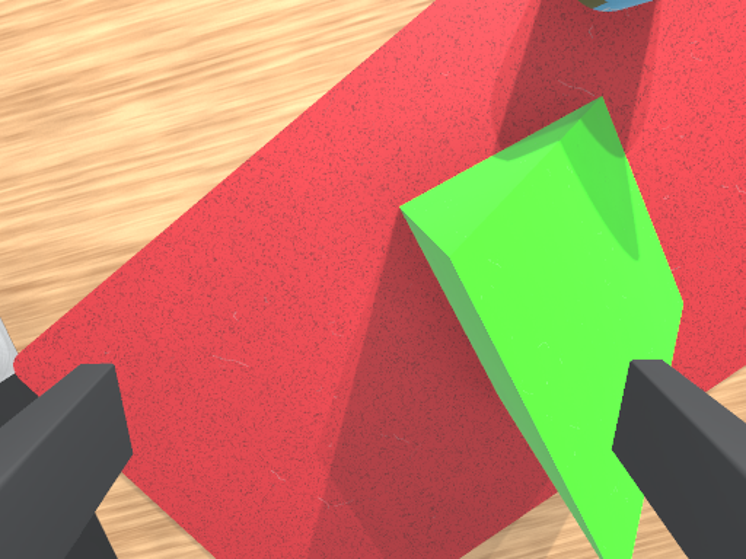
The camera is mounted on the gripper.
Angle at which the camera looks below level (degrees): 76
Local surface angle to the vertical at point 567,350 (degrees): 41
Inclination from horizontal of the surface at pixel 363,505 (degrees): 0
